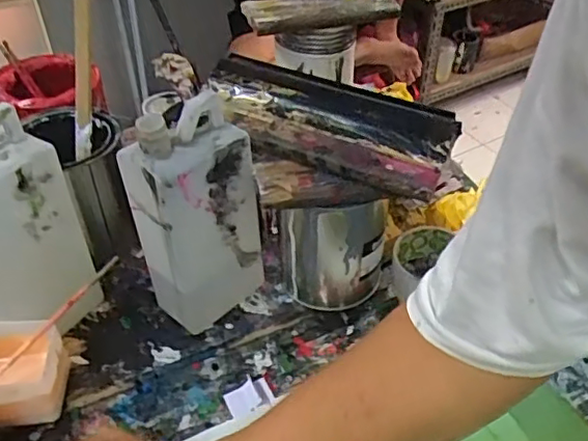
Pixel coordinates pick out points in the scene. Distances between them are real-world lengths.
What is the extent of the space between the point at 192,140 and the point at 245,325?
0.204 m

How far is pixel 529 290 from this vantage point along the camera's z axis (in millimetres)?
300

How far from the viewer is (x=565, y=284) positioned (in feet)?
0.989

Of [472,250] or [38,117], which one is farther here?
[38,117]

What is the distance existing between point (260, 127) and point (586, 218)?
335 mm

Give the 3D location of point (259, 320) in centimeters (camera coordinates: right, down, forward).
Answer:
(-3.3, 10.0, 61.0)

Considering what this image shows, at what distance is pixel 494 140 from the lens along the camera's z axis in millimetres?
2355

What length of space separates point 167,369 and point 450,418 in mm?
301

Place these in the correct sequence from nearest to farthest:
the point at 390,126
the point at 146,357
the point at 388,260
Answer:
the point at 390,126 → the point at 146,357 → the point at 388,260

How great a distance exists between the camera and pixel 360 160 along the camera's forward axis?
1.670 feet

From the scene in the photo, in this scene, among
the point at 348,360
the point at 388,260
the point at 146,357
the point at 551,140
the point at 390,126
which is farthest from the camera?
the point at 388,260

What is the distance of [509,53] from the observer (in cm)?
261.5

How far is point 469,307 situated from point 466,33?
95.29 inches

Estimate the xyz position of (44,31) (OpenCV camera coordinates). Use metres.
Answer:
(-0.870, -0.666, 2.173)

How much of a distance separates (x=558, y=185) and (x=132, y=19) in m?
2.355

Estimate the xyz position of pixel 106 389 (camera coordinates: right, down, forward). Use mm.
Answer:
(-167, 152, 565)

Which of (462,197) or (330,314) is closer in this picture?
(330,314)

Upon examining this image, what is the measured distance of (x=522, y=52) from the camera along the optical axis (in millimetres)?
2631

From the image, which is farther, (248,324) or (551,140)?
(248,324)

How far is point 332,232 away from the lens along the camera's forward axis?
23.94 inches

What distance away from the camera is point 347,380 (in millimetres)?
375

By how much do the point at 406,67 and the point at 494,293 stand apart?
164.3cm

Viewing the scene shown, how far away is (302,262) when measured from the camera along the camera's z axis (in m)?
0.617
